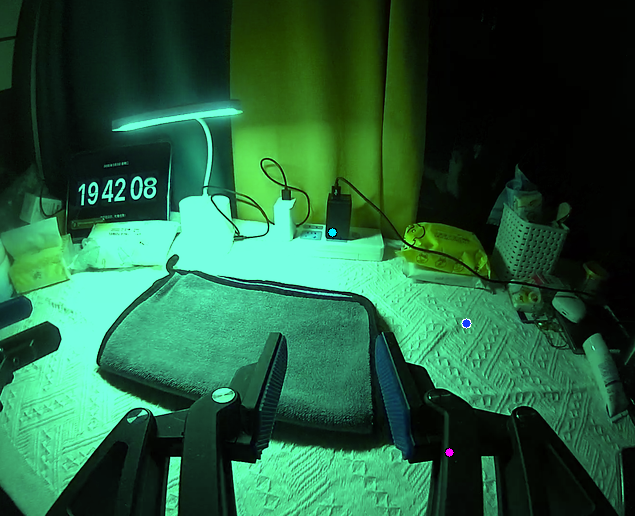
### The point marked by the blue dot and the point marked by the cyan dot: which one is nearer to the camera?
point marked by the blue dot

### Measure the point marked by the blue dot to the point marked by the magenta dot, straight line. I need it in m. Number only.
0.330

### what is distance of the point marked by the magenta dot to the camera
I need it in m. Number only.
0.052

